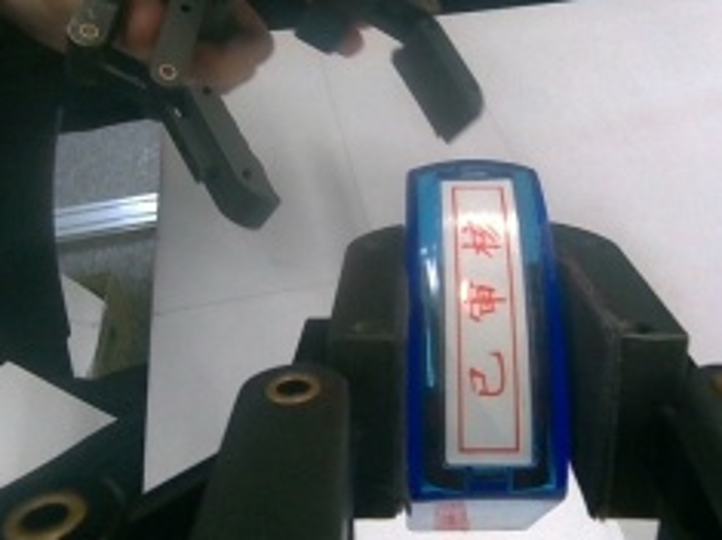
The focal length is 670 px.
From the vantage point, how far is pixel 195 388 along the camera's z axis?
0.945 ft

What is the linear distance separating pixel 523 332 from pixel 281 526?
0.04 m

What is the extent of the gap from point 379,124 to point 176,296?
0.16m

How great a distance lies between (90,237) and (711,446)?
139.8cm

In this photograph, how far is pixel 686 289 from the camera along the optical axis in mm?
304

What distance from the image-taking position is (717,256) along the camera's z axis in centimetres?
31.6

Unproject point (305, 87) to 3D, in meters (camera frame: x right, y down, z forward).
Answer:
(-0.035, -0.120, 0.438)

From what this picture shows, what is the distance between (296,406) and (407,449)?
18 mm

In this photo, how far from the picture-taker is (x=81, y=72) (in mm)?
189

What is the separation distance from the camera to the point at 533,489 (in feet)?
0.26

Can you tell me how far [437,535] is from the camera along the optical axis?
23.7 centimetres

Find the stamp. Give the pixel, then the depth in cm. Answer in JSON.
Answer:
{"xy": [490, 339], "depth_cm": 8.3}

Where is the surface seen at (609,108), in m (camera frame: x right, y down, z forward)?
(0.157, -0.101, 0.405)

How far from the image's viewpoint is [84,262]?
130.1 centimetres

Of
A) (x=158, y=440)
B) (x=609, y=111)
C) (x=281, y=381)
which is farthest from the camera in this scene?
(x=609, y=111)

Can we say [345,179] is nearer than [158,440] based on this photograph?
No

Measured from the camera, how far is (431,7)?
0.24 metres

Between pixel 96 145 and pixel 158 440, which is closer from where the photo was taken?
pixel 158 440
